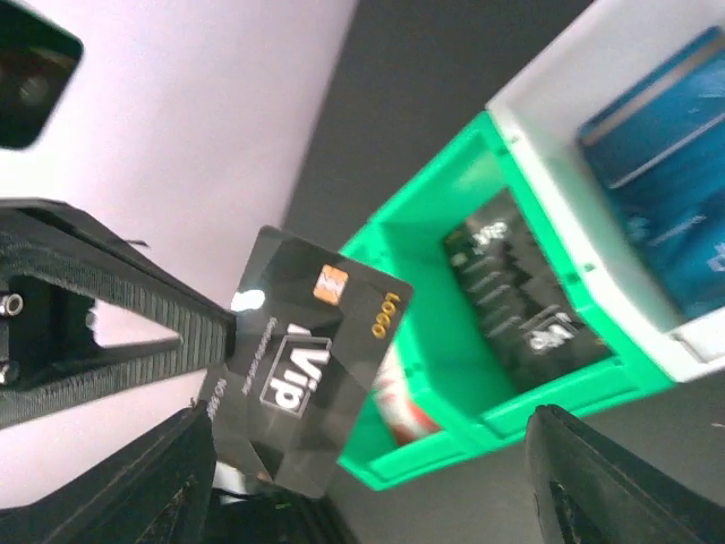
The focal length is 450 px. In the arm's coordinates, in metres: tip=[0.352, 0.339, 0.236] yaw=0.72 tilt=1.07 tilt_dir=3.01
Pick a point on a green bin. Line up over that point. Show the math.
Green bin: pixel (459, 382)
Going straight down, the gripper lands at: (702, 407)
Error right in the image ≈ -0.115 m
Error up in the image ≈ 0.016 m
Image right, in the arm's axes = (cos(yaw), sin(yaw)) = (cos(0.72), sin(0.72)) = (0.752, 0.659)
Image up, in the arm's axes = (-sin(yaw), cos(yaw)) = (-0.659, 0.752)
Move = error right * image right + error up * image up = -0.115 * (0.752, 0.659) + 0.016 * (-0.659, 0.752) = (-0.097, -0.064) m
New position = tip + move = (0.352, 0.339) + (-0.097, -0.064) = (0.255, 0.275) m
Distance to move = sqrt((-0.097)^2 + (-0.064)^2) = 0.116 m
Lined up before the move (within 0.02 m)? 0.116 >= 0.02, so no
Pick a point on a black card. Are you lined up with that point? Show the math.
Black card: pixel (286, 399)
Going straight down, the gripper lands at: (702, 407)
Error right in the image ≈ -0.055 m
Error up in the image ≈ 0.006 m
Image right, in the arm's axes = (cos(yaw), sin(yaw)) = (cos(0.72), sin(0.72)) = (0.752, 0.659)
Image up, in the arm's axes = (-sin(yaw), cos(yaw)) = (-0.659, 0.752)
Move = error right * image right + error up * image up = -0.055 * (0.752, 0.659) + 0.006 * (-0.659, 0.752) = (-0.045, -0.032) m
New position = tip + move = (0.352, 0.339) + (-0.045, -0.032) = (0.307, 0.307) m
Distance to move = sqrt((-0.045)^2 + (-0.032)^2) = 0.055 m
Lined up (within 0.02 m)? 0.055 >= 0.02, so no
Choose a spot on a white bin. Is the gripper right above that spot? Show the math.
White bin: pixel (620, 40)
Going straight down, the gripper lands at: (702, 407)
Error right in the image ≈ 0.010 m, ignoring height (the point only appears left of the landing spot because of the viewpoint)
Error up in the image ≈ 0.201 m
Image right, in the arm's axes = (cos(yaw), sin(yaw)) = (cos(0.72), sin(0.72)) = (0.752, 0.659)
Image up, in the arm's axes = (-sin(yaw), cos(yaw)) = (-0.659, 0.752)
Move = error right * image right + error up * image up = 0.010 * (0.752, 0.659) + 0.201 * (-0.659, 0.752) = (-0.125, 0.158) m
New position = tip + move = (0.352, 0.339) + (-0.125, 0.158) = (0.227, 0.497) m
Distance to move = sqrt((-0.125)^2 + 0.158^2) = 0.201 m
Lined up (within 0.02 m)? 0.201 >= 0.02, so no
